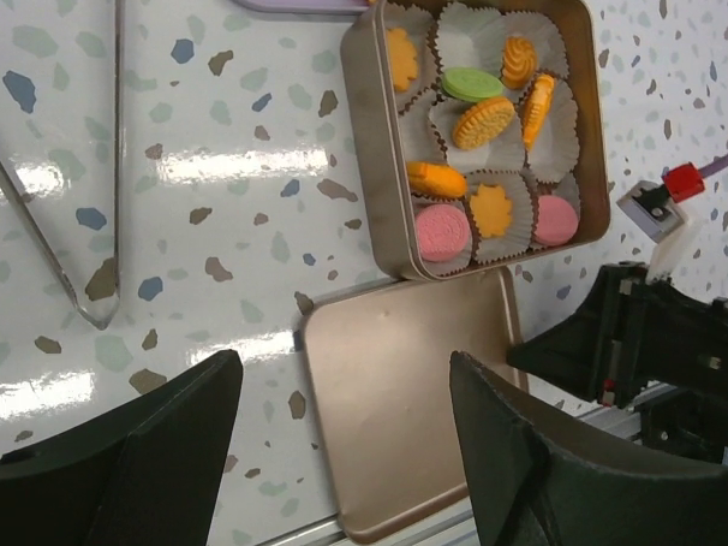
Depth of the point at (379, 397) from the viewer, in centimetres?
Estimated at 35.3 cm.
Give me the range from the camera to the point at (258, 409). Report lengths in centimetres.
It's about 31.5 cm away.
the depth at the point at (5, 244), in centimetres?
It's 25.2 cm away.
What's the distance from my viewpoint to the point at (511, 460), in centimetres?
Looks like 8.8 cm.
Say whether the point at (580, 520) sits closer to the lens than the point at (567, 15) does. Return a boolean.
true
